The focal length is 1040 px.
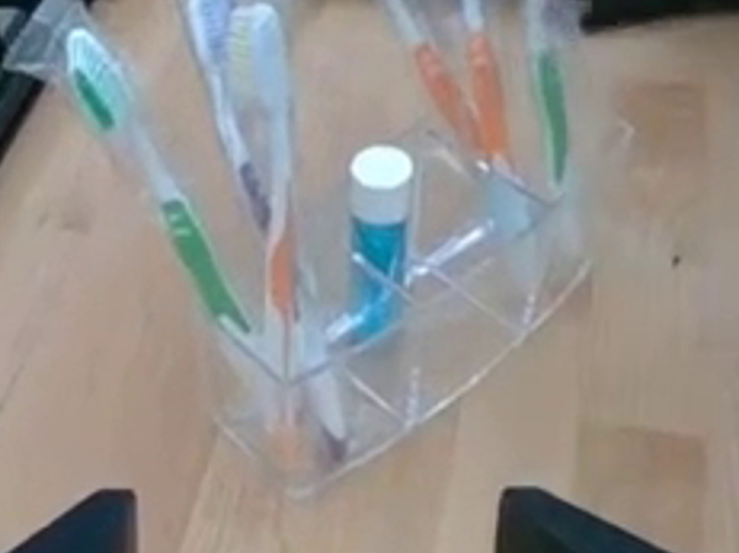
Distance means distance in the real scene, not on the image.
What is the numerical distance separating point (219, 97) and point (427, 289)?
16.6 centimetres

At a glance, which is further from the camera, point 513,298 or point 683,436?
point 513,298

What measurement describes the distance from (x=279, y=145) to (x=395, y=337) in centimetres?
15.3

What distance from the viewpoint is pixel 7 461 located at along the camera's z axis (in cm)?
40.3

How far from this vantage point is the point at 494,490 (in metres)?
0.404

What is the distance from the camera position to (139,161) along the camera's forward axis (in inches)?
12.75

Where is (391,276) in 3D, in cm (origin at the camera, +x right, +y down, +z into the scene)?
(0.7, 0.1, 41.2)

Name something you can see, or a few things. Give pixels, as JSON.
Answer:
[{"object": "clear cup", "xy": [417, 356]}]

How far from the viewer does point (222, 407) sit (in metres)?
0.425

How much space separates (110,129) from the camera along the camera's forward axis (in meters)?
0.306

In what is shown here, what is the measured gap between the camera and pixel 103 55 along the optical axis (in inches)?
11.62

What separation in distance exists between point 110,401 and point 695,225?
10.79 inches

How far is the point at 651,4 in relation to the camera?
1.192 ft

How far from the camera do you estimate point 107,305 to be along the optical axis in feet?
1.509

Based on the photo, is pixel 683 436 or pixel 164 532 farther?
pixel 683 436

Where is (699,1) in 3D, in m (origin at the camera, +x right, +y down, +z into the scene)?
(0.106, -0.090, 0.366)

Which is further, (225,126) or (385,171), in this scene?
(385,171)

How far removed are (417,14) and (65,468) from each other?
22.7cm
